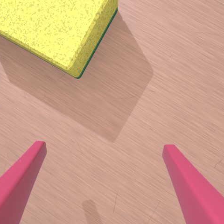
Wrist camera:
The distance from the camera to the spot at pixel (x=17, y=11) is 0.117 meters.
Of the spot at pixel (x=63, y=116) and the spot at pixel (x=69, y=7), the one in front from the camera's view is the spot at pixel (x=69, y=7).
Depth comparison of the spot at pixel (x=180, y=150) and the sponge at (x=47, y=27): the farther is the spot at pixel (x=180, y=150).
The spot at pixel (x=16, y=78) is at a depth of 0.154 meters.
The image puts the spot at pixel (x=158, y=139) at a depth of 0.152 meters.
